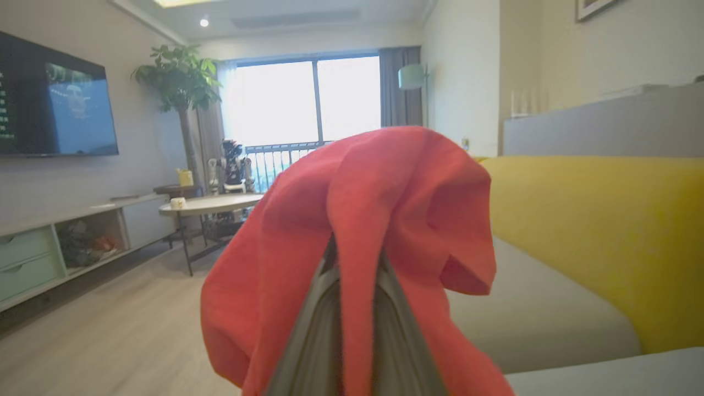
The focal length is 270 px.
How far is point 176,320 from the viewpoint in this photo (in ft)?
4.083

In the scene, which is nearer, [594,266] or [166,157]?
[594,266]

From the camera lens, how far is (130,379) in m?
0.912

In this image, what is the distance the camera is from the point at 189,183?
7.928ft

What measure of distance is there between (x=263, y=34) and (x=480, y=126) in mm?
2552

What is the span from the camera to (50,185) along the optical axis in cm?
154.9

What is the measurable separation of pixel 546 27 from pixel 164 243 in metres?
3.376

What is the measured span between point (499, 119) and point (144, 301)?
2327mm

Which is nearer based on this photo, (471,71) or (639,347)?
(639,347)

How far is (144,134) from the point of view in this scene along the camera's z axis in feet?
7.687

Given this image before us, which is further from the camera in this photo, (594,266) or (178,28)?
(178,28)

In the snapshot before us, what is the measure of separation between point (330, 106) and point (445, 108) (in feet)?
4.655

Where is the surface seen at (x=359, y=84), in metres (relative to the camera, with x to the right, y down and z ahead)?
(0.124, -1.271, 3.246)

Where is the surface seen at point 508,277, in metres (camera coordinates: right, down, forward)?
(0.438, 0.242, 0.731)

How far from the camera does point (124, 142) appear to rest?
213.9 cm

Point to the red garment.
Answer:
(357,209)

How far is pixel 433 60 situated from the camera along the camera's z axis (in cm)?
271.6

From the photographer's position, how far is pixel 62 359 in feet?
3.335
